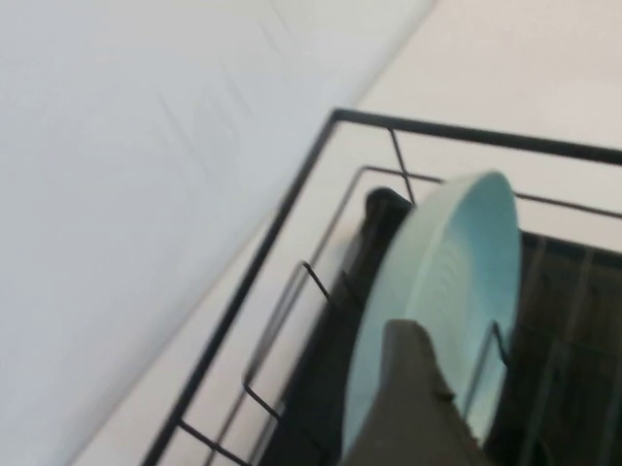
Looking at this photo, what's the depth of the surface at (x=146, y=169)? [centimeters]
Somewhere near 44.2 cm.
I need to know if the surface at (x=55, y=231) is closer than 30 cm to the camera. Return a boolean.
False
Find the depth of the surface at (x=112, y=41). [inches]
Roughly 15.1 in from the viewpoint.
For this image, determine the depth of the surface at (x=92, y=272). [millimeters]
Approximately 444 mm.
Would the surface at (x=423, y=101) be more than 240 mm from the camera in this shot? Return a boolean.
True
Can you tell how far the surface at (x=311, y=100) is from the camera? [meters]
Approximately 0.555 m.
